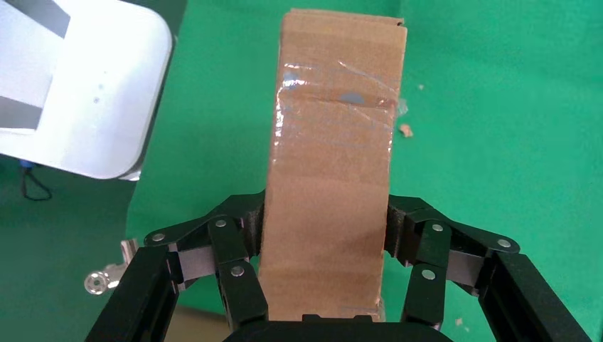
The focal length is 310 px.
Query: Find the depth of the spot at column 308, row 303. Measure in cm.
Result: 12.9
